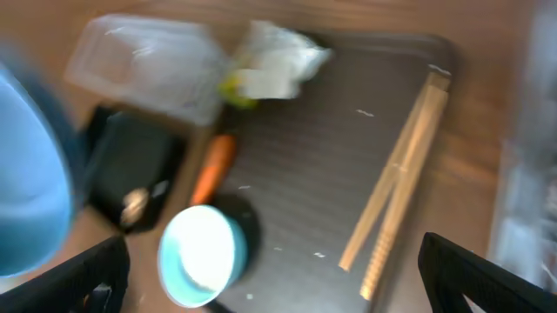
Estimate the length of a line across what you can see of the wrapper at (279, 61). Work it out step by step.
Actual size ≈ 10.4 cm
Endpoints: (259, 99), (295, 32)
Apparent size = √((295 − 259)² + (99 − 32)²) = 76 px
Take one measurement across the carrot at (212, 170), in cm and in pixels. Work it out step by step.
Actual size ≈ 3.5 cm
Endpoints: (202, 166), (225, 175)
Apparent size = √((225 − 202)² + (175 − 166)²) = 25 px
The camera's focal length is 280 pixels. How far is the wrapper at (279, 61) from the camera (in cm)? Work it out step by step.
Distance = focal length × actual size / apparent size = 280 × 10.4 / 76 = 38.3 cm
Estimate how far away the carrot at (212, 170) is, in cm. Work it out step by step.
Distance = focal length × actual size / apparent size = 280 × 3.5 / 25 = 39.2 cm
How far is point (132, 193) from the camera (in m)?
0.510
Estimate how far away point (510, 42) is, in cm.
29.6
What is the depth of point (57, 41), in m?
0.767
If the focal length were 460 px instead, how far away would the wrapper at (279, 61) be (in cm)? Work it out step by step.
Distance = focal length × actual size / apparent size = 460 × 10.4 / 76 = 62.9 cm
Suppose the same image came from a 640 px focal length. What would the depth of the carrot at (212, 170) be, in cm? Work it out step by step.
Distance = focal length × actual size / apparent size = 640 × 3.5 / 25 = 89.6 cm
